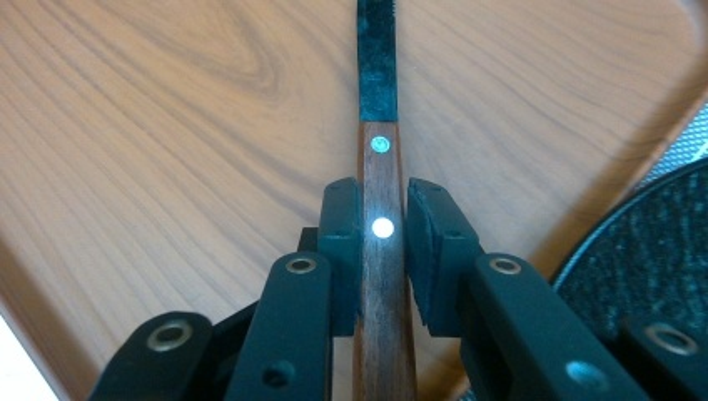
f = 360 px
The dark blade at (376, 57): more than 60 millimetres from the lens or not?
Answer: Yes.
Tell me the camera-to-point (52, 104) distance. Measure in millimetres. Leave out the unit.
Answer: 149
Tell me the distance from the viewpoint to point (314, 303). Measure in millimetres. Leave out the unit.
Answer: 61
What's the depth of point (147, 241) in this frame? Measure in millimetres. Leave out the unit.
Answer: 131
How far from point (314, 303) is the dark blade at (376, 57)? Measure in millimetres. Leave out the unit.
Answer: 84
